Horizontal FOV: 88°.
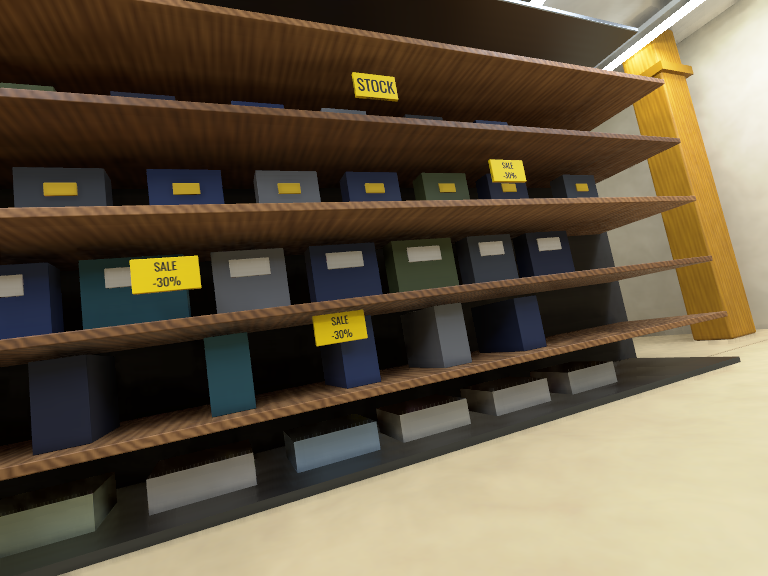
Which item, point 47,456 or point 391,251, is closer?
point 47,456

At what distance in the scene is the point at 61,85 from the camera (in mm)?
2123

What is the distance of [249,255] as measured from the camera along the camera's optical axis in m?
1.995

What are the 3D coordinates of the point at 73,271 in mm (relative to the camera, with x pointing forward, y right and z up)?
(2168, -1702, 90)

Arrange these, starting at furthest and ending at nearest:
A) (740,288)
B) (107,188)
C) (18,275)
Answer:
(740,288)
(107,188)
(18,275)

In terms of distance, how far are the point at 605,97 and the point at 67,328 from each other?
403.7 cm

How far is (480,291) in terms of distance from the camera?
2213 millimetres

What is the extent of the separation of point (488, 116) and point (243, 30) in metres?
1.965

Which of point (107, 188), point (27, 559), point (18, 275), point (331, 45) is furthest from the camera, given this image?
point (331, 45)

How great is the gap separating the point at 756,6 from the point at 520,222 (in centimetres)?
412.7

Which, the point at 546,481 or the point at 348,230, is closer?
the point at 546,481

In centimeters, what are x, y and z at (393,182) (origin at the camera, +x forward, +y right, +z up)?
(239.2, 5.7, 63.8)

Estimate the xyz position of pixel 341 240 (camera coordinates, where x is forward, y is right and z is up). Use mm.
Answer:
(2464, -265, 296)

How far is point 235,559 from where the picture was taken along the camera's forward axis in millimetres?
1208

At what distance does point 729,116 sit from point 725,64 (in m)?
0.583

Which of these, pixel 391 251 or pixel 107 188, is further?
pixel 391 251

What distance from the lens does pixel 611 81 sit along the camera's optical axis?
296.8cm

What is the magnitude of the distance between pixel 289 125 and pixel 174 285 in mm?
948

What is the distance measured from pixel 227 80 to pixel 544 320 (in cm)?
290.0

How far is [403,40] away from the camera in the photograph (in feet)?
7.295

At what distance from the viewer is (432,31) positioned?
2805 mm

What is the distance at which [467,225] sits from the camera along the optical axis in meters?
2.610

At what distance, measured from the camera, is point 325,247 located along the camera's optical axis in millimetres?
2153
